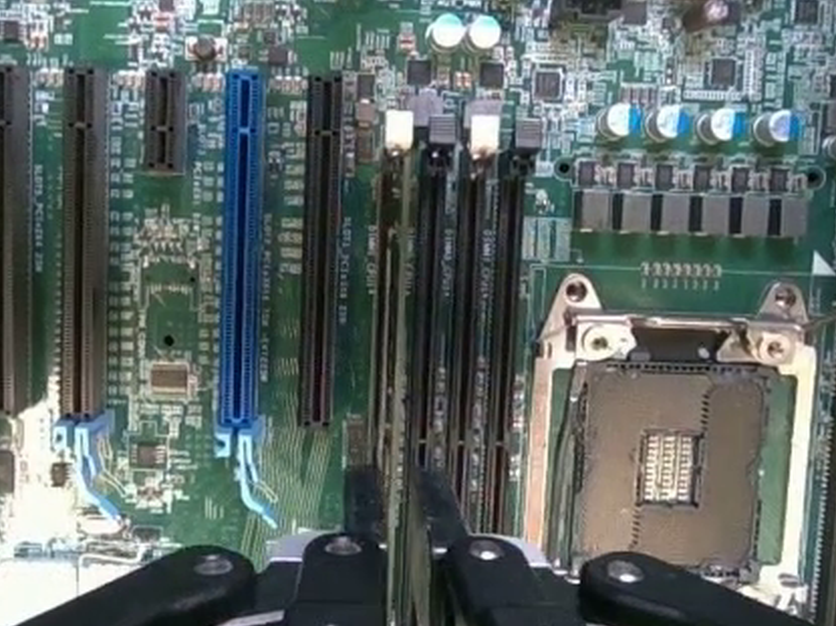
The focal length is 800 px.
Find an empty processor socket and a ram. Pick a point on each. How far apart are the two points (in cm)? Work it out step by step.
Empty processor socket: pixel (673, 455), depth ~ 21.1 cm
Ram: pixel (399, 403), depth ~ 20.9 cm
Difference across the image ~ 7.5 cm
Depth difference = 21.1 - 20.9 = 0.2 cm
Straight-line distance = sqrt(difference across the image**2 + depth difference**2) = sqrt(7.5**2 + 0.2**2) = 7.5 cm
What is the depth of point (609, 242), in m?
0.208
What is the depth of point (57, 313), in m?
0.208
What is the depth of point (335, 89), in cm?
19.6
